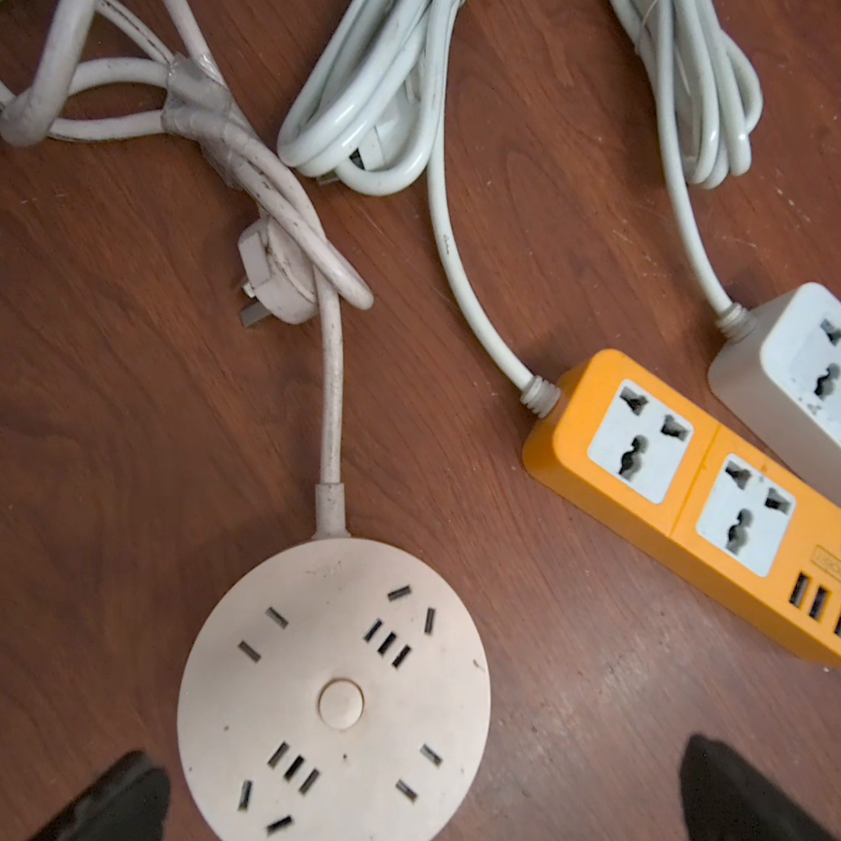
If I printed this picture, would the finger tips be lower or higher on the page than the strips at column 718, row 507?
In the picture, the finger tips appear lower than the strips at column 718, row 507.
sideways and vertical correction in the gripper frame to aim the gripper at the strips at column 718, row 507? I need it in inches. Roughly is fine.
The in-plane displacement from the gripper axis to the strips at column 718, row 507 amounts to 4 inches to the right and 1 inch down.
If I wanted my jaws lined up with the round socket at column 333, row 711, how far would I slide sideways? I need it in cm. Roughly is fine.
For the round socket at column 333, row 711: 3 centimeters to the left.
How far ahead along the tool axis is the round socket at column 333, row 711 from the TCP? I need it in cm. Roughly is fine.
The round socket at column 333, row 711: 6 centimeters.
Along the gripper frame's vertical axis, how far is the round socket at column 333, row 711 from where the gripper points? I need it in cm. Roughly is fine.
The up/down offset of the round socket at column 333, row 711 from the tool axis, in the end effector's frame, is 6 centimeters down.
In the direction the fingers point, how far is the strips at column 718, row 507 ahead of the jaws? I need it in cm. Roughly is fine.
That'd be 11 centimeters.
